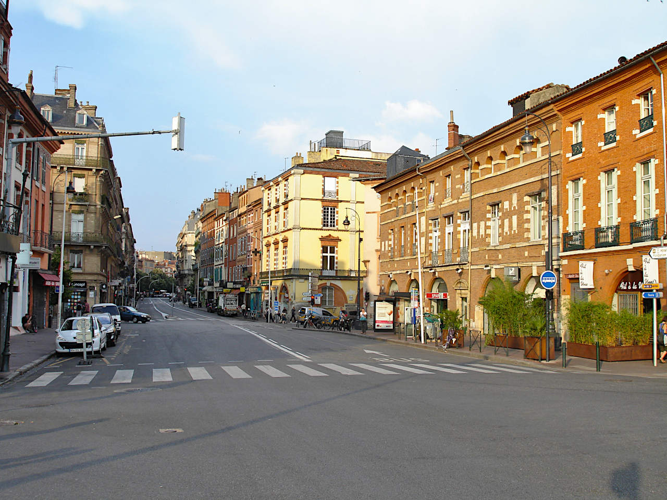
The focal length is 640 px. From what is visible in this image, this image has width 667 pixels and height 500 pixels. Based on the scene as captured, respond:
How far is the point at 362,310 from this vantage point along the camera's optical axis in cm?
4566

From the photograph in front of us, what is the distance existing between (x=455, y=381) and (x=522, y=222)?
16.4 meters

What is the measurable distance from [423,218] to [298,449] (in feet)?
115

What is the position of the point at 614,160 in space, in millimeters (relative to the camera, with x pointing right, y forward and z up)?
(11041, 25047, 3537)

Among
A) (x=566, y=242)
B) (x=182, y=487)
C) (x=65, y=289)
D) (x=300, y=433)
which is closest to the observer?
(x=182, y=487)

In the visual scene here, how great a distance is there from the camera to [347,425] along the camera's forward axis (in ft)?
32.9

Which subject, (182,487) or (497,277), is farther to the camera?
(497,277)

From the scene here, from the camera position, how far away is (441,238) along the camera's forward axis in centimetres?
4000

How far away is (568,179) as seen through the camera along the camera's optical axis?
1089 inches

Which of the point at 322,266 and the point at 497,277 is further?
the point at 322,266

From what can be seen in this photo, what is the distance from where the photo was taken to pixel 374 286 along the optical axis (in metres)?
58.4

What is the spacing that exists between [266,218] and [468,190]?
43.9 metres

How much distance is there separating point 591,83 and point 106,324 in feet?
77.4

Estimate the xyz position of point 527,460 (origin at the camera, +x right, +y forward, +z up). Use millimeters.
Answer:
(2395, 7855, -2595)

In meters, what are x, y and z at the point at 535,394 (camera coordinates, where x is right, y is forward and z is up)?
(4.44, 14.01, -3.17)

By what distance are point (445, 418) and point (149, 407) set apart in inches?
217

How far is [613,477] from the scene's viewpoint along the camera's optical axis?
7047 millimetres

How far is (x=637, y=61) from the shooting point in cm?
2352

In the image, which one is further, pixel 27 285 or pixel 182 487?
pixel 27 285

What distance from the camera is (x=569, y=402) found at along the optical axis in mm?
12641

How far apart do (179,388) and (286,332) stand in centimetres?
2930

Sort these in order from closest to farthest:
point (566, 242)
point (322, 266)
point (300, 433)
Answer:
point (300, 433) → point (566, 242) → point (322, 266)

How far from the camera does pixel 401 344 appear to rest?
109 feet
